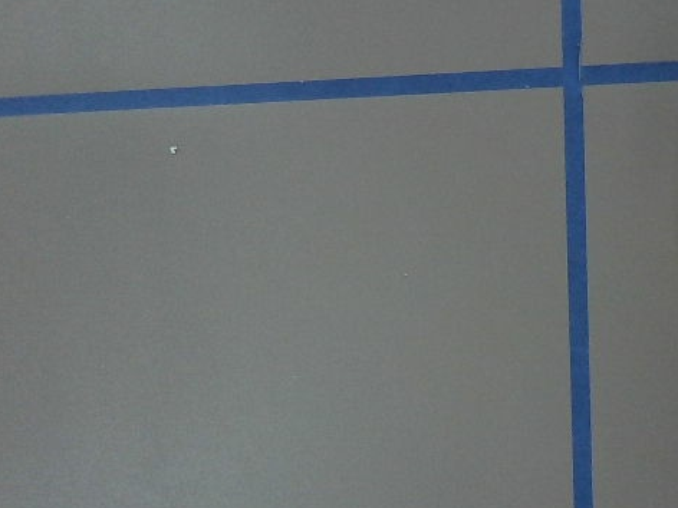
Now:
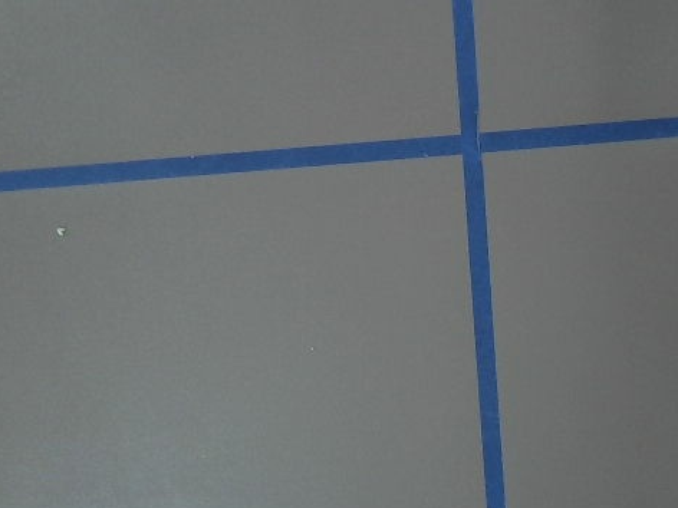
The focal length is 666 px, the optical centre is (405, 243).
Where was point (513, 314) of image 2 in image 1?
[608, 247]
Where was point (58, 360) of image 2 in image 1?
[161, 275]
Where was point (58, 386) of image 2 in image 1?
[160, 301]
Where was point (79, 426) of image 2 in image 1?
[177, 341]
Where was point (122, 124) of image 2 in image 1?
[238, 49]
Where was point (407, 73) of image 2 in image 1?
[512, 6]
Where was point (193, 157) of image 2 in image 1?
[302, 82]
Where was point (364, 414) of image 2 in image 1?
[454, 341]
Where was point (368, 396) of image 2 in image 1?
[459, 324]
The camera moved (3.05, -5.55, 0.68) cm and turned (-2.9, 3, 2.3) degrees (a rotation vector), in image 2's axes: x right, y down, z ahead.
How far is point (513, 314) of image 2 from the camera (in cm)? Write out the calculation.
Same point in image 1: (608, 247)
Lens distortion: small
With the camera's turn undone = (608, 247) rotated by (2.9, -3, -2.3) degrees = (570, 206)
Parallax in y = 206 - 314 = -108 px
Pixels from centre = 206 - 243 = -37 px
Depth = (focal length * move down - pixels from centre * move ahead) / parallax = (666 * (-5.55) - (-37) * 0.68) / (-108) = (-3696.3 - (-25.16)) / (-108) = -3671.14 / (-108) = 34.0 cm
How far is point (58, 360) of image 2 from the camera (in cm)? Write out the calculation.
Same point in image 1: (161, 275)
Lens distortion: small
With the camera's turn undone = (161, 275) rotated by (2.9, -3, -2.3) degrees = (122, 252)
Parallax in y = 252 - 360 = -108 px
Pixels from centre = 252 - 243 = 9 px
Depth = (focal length * move down - pixels from centre * move ahead) / parallax = (666 * (-5.55) - 9 * 0.68) / (-108) = (-3696.3 - 6.12) / (-108) = -3702.42 / (-108) = 34.3 cm
